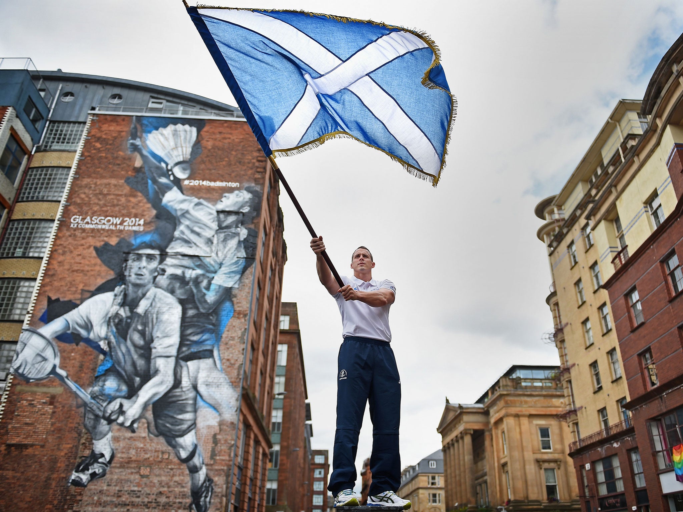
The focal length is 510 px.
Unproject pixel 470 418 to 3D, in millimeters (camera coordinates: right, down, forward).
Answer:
(16590, 20980, 66000)

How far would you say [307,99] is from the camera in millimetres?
6250

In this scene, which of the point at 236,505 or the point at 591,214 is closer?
the point at 236,505

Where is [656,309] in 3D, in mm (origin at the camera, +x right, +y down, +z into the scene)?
(13366, 2271, 21703)

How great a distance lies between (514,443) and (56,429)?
4564 centimetres

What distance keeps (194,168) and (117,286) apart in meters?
8.17

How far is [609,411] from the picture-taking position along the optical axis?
1173 inches

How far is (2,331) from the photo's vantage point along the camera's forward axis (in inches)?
1066

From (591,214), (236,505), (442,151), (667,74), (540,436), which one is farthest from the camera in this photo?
(540,436)

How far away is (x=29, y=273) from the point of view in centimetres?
2864

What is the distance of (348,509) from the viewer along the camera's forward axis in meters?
4.25

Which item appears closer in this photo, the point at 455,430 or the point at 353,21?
the point at 353,21

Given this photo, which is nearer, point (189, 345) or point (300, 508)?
point (189, 345)

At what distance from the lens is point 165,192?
2916cm

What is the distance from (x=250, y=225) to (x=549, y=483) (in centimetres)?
4267

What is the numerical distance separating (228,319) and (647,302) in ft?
64.2

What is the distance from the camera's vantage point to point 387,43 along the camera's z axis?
21.8 ft

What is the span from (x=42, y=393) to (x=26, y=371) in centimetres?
156

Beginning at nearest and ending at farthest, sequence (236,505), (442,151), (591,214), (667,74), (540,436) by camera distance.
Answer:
(442,151)
(667,74)
(236,505)
(591,214)
(540,436)

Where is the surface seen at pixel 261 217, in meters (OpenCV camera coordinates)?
(-4.64, -2.22, 29.70)

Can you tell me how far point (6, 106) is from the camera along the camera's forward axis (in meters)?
31.0

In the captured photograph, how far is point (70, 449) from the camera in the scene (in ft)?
74.5

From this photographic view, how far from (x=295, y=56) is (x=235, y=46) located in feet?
2.41
